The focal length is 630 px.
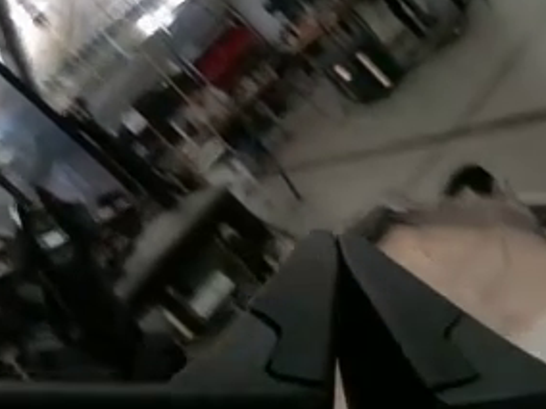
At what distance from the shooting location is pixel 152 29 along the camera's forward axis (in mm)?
4679

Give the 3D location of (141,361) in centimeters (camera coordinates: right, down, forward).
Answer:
(-15.8, 18.8, 77.0)

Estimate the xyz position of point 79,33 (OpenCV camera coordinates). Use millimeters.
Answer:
(-1427, -1264, 4534)

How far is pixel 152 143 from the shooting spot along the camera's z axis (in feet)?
15.86

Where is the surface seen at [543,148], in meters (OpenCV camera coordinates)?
(1.228, -0.254, 2.809)

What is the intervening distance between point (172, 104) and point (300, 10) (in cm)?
128.4

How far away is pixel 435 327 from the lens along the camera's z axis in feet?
0.23

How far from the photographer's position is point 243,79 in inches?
195.04

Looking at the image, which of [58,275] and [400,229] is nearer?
[58,275]

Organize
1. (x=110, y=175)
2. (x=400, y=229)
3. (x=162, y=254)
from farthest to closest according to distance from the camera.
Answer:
(x=162, y=254)
(x=110, y=175)
(x=400, y=229)

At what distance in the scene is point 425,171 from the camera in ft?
11.90

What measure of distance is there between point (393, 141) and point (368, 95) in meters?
0.85

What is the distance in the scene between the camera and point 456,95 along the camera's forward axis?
165.46 inches

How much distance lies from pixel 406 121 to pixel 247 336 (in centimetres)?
462.5

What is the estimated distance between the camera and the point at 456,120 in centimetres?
384.4

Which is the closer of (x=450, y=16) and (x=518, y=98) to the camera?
(x=518, y=98)

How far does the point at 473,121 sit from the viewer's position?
11.863ft

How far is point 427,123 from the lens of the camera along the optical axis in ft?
13.82

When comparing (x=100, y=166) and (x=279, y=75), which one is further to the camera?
(x=279, y=75)

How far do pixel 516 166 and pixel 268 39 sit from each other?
103.33 inches

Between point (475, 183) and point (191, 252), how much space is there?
757 mm

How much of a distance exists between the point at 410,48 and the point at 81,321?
15.880ft

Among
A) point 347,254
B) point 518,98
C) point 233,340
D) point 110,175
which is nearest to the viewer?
point 233,340
